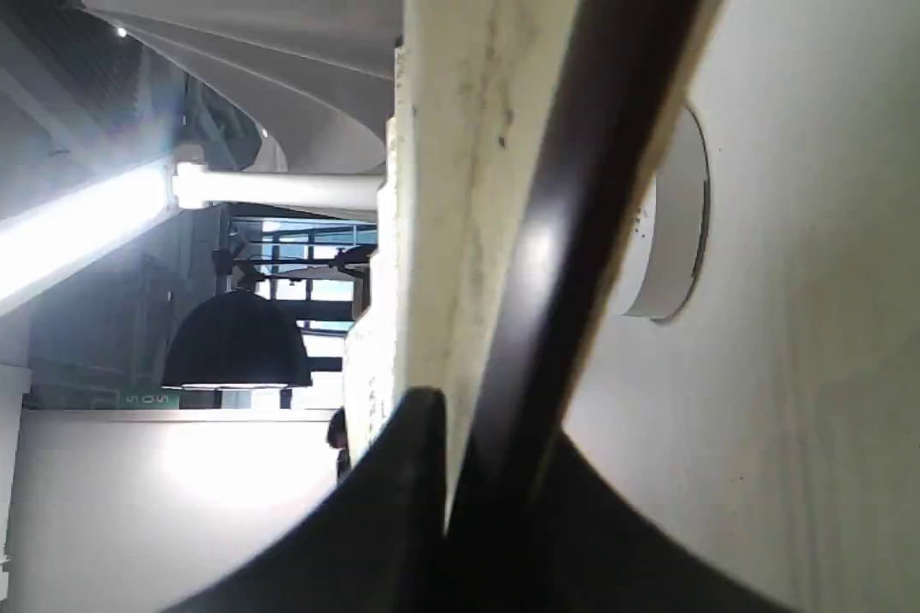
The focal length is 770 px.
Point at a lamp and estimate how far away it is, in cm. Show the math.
Pixel: (236, 350)
Endpoints: (174, 339), (301, 339)
Span in the image = 301 - 174 = 127 px
Real span ≈ 69.3 cm
Distance from the camera = focal length × real span / span in the image = 770 × 69.3 / 127 = 420.2 cm
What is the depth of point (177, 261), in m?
5.884
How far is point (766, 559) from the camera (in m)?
0.378
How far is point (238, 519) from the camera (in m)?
4.119
